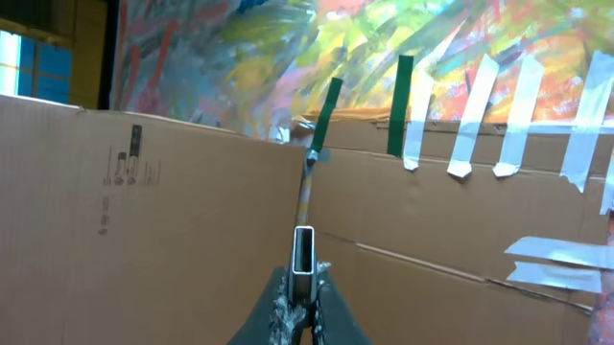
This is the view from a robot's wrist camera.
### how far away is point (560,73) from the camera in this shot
27.4 inches

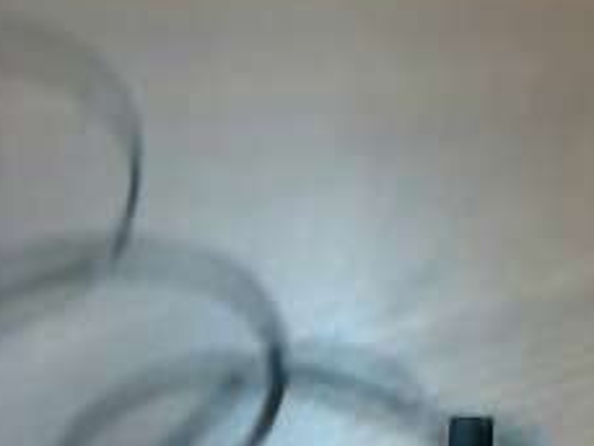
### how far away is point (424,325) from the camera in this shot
15.8 inches

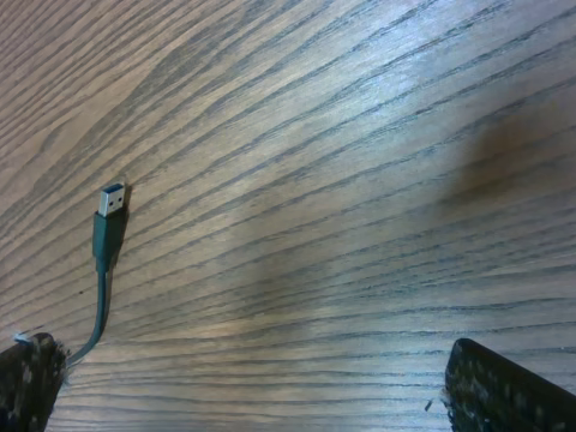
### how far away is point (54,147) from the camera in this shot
7.7 inches

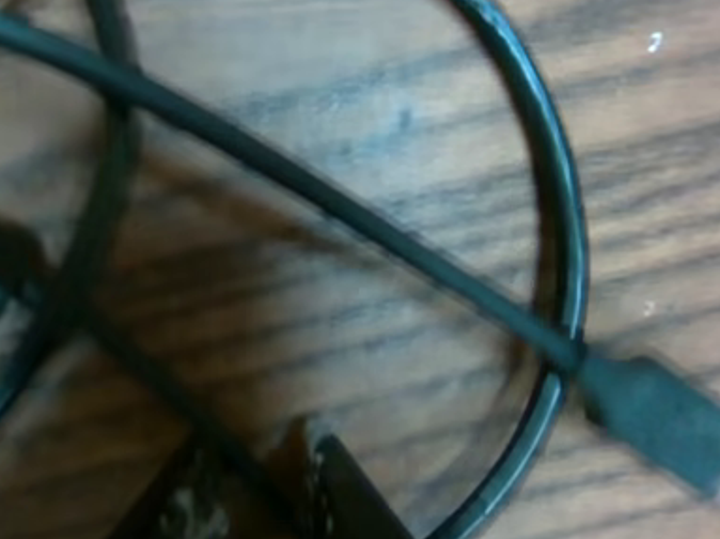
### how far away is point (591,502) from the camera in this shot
4.4 inches

